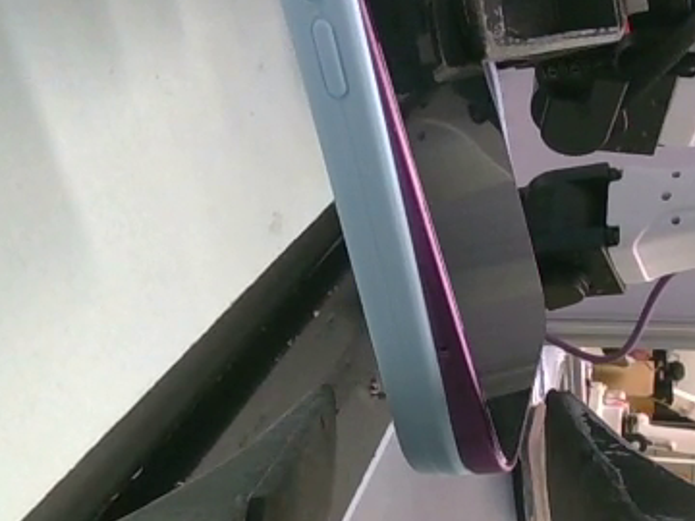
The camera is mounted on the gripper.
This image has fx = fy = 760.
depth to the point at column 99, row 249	27 centimeters.
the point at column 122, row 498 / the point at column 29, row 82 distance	14 centimeters.
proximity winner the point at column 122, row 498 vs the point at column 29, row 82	The point at column 29, row 82.
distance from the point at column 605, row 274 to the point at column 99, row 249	32 centimeters.
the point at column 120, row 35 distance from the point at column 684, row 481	25 centimeters.
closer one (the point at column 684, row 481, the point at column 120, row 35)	The point at column 684, row 481.
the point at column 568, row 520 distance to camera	10 centimeters.
